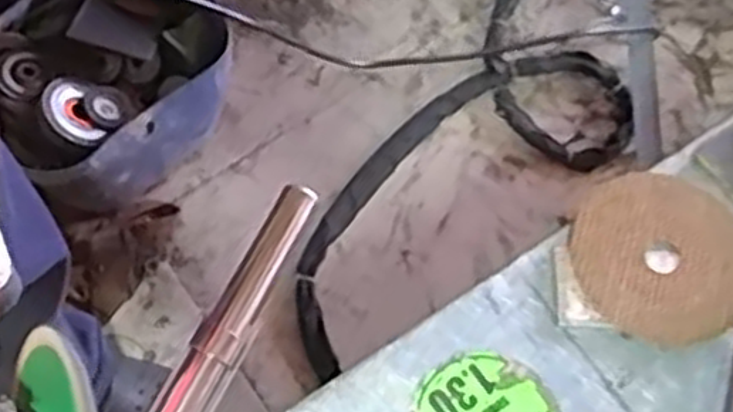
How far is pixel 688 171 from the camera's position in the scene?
0.505 m

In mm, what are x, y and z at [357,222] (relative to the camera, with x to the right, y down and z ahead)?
(-17, 24, 1420)

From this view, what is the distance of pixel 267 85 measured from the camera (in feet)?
4.906

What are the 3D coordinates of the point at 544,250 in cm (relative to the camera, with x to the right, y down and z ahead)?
(8.2, 2.1, 47.9)

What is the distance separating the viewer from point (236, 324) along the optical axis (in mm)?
422

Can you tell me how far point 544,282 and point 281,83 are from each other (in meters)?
1.075

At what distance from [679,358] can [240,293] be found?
0.656 feet

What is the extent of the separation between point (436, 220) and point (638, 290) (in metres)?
0.972

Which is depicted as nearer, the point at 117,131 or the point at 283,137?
the point at 117,131

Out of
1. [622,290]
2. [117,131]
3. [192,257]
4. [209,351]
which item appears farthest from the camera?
[192,257]

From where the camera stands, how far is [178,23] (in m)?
1.284

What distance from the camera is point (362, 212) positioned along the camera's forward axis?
4.658 ft

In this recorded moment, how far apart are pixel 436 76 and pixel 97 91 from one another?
0.524 meters

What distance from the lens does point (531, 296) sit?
0.469 meters

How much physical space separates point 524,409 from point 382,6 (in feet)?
3.979

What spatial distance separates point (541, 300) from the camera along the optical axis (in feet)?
1.539

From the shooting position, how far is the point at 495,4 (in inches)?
62.46

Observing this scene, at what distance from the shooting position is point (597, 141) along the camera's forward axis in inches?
59.69

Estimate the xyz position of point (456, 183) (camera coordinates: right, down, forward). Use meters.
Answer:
(0.128, -0.033, 1.472)

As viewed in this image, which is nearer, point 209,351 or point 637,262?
point 209,351

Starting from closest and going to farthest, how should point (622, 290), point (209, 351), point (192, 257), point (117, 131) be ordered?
1. point (209, 351)
2. point (622, 290)
3. point (117, 131)
4. point (192, 257)

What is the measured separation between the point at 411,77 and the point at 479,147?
14.7 cm

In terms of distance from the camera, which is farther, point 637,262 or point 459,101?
point 459,101
